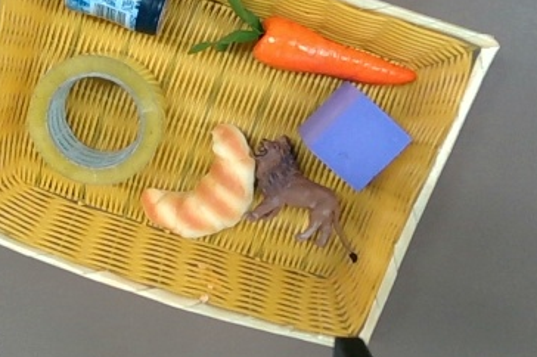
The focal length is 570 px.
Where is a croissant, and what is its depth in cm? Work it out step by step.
Position in the image: (207, 210)
Endpoints: (167, 227), (251, 153)
Span in the image = √((251 - 167)² + (227 - 153)²) = 112 px
Real span ≈ 10.2 cm
Depth = focal length × real span / span in the image = 570 × 10.2 / 112 = 51.9 cm
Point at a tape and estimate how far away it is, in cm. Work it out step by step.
Position in the image: (81, 163)
Endpoints: (28, 119), (163, 119)
Span in the image = 163 - 28 = 135 px
Real span ≈ 11.2 cm
Depth = focal length × real span / span in the image = 570 × 11.2 / 135 = 47.3 cm
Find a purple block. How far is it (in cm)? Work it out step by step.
Position in the image: (350, 133)
Endpoints: (322, 105), (384, 168)
Span in the image = √((384 - 322)² + (168 - 105)²) = 88 px
Real span ≈ 7.5 cm
Depth = focal length × real span / span in the image = 570 × 7.5 / 88 = 48.6 cm
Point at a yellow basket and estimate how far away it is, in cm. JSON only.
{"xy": [250, 276], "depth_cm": 53.3}
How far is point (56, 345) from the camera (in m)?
0.587
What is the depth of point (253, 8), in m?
0.484
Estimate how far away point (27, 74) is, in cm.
51.4
